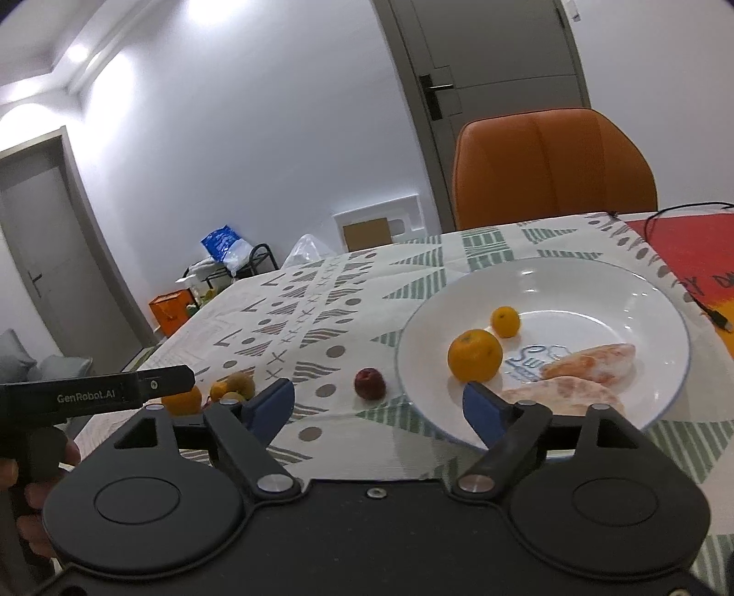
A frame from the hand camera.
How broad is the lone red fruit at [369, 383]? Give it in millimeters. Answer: 25 mm
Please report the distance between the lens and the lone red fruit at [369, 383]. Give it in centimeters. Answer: 25.2 cm
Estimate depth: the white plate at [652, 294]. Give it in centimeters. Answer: 19.7 cm
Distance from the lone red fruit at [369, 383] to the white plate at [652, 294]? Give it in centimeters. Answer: 23.0 cm
